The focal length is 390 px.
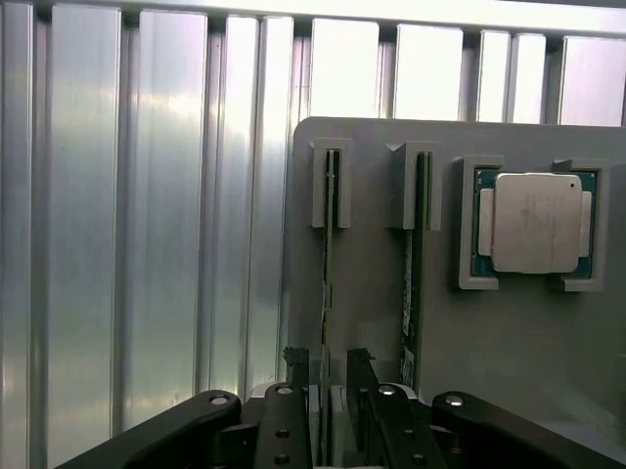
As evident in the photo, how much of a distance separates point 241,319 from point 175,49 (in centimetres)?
13.1

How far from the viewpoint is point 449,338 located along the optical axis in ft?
0.583

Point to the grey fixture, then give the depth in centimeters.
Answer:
[509,342], 17.9 centimeters

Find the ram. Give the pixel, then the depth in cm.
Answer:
(330, 265), 15.5 cm

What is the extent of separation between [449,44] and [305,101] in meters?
0.073

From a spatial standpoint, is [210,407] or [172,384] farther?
[172,384]

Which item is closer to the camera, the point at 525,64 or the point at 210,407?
the point at 210,407

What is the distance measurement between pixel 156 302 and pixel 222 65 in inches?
4.62

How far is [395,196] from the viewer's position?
166 mm

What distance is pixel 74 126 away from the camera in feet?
0.581

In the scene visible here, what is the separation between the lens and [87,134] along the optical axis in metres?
0.177

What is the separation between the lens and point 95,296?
7.13 inches

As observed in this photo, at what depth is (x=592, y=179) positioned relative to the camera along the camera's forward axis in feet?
0.542

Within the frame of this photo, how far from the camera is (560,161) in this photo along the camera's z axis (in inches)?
6.89

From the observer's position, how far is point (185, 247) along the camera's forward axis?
18.2 cm

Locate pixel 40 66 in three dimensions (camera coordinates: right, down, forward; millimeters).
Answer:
(-126, -80, 177)

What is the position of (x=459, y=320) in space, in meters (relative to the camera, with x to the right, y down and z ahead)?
(0.068, 0.038, 0.177)

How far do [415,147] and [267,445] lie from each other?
0.118 meters
